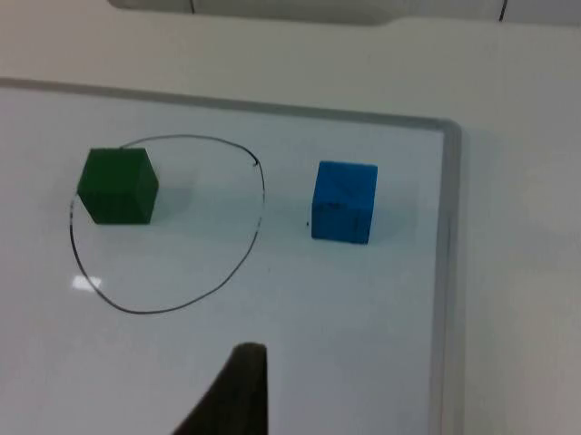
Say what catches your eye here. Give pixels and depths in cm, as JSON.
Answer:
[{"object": "blue cube", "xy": [344, 202], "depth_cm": 42.9}, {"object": "green cube", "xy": [118, 185], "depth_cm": 45.5}]

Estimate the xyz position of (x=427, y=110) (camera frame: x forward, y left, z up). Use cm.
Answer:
(57.2, -14.2, 12.7)

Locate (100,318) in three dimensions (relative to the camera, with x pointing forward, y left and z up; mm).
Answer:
(438, 149, -67)

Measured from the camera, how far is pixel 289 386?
395 mm

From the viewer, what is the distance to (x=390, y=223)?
0.48 m

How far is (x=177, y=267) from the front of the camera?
0.46 meters

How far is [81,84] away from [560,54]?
1.742 feet

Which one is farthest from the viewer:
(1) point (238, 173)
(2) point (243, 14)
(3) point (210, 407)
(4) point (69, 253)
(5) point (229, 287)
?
(2) point (243, 14)

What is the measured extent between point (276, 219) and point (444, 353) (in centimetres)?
18.0

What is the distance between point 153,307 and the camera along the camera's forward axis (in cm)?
44.1

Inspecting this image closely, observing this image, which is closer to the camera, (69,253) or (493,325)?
(493,325)

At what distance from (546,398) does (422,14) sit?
1.609 ft

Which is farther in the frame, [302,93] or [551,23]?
[551,23]

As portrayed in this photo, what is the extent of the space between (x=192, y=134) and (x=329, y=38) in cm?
21.9

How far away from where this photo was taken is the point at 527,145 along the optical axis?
53.3 centimetres

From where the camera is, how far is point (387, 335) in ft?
1.36

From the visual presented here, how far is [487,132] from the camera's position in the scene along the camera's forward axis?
0.55 meters

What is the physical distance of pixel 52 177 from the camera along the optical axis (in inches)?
21.07
